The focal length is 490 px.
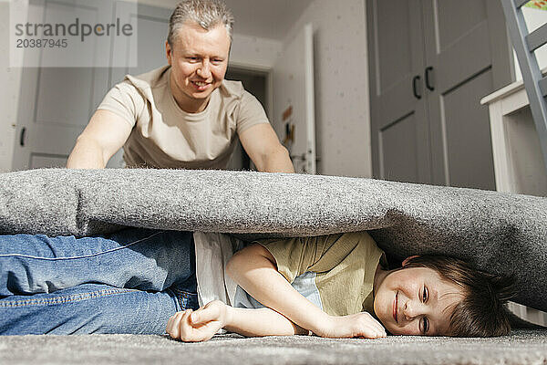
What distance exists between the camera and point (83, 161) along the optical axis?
115 cm

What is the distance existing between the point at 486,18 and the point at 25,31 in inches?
101

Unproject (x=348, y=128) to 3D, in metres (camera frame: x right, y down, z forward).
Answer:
(0.48, -0.34, 3.13)

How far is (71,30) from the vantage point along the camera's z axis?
299cm

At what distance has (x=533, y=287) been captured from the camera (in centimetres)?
91

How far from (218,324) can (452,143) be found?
5.61 feet

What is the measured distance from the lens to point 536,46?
127cm

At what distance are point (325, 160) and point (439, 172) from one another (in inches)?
49.4

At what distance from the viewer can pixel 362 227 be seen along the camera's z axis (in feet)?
2.61

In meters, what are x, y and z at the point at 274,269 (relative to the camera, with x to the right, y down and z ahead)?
(0.00, 0.15, 0.84)

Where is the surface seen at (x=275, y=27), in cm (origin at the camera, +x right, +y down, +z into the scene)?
(2, -123, 393)

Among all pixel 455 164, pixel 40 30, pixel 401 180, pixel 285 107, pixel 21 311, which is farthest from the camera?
pixel 285 107

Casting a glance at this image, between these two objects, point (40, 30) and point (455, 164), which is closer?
point (455, 164)

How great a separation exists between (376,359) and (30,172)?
559 mm

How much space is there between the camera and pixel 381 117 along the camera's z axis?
8.89ft

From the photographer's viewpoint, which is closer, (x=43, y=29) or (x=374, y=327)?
(x=374, y=327)

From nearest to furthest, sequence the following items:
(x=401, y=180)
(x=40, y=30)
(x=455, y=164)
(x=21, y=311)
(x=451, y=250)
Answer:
1. (x=21, y=311)
2. (x=451, y=250)
3. (x=455, y=164)
4. (x=401, y=180)
5. (x=40, y=30)

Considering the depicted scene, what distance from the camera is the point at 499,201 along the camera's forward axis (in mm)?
849

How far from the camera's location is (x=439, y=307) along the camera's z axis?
85 centimetres

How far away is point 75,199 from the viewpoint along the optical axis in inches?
27.8

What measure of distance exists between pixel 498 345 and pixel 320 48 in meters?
3.22

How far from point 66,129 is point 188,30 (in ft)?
5.69

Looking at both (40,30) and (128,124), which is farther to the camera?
(40,30)
